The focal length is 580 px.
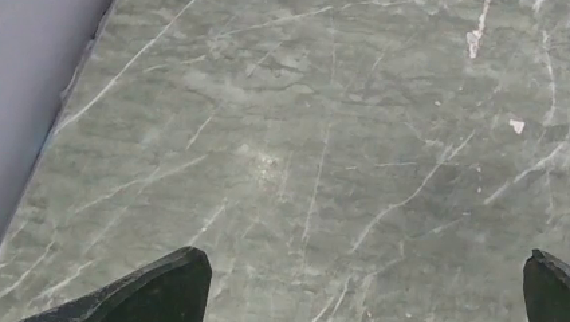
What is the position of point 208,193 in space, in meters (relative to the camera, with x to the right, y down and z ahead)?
(-0.051, 0.024, 0.421)

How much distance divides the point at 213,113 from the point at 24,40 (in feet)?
0.434

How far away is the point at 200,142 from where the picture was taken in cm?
43.5

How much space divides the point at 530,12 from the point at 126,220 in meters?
0.351

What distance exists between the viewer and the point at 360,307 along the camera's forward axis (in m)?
0.384

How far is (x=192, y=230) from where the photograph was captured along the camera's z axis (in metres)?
0.412

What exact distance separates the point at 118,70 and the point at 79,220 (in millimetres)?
116

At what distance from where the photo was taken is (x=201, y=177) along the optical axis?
42.5 cm

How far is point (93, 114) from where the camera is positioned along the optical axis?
1.472 feet

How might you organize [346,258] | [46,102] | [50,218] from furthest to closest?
[46,102]
[50,218]
[346,258]

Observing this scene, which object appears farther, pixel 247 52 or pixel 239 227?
pixel 247 52

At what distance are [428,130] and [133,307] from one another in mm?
347

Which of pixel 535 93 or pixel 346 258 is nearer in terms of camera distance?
pixel 346 258

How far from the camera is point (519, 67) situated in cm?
44.0

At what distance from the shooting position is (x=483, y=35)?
0.452m

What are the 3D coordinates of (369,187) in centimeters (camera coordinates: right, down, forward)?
(6.2, 1.9, 41.4)

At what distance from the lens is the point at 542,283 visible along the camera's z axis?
122 millimetres

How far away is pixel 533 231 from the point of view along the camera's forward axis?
0.393 m

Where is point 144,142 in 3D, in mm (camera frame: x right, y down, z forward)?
(-98, -12, 438)

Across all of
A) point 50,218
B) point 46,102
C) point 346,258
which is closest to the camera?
point 346,258

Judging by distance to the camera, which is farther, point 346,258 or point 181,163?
point 181,163

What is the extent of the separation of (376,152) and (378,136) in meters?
0.013

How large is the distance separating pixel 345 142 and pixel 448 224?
9.6 cm
